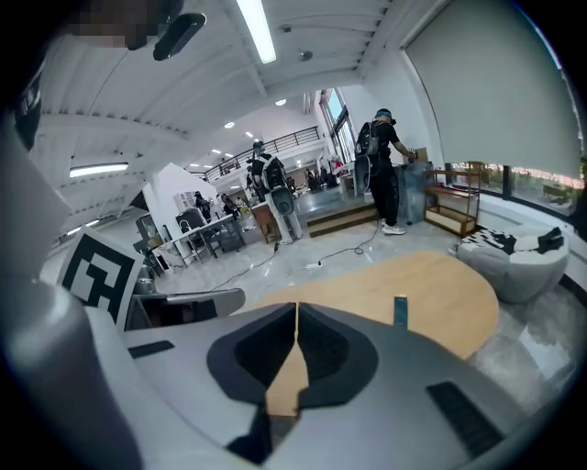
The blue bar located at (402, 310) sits 0.33 metres from the camera.
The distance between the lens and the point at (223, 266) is 2.27 metres.
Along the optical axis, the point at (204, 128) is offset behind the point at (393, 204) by 0.53 metres.
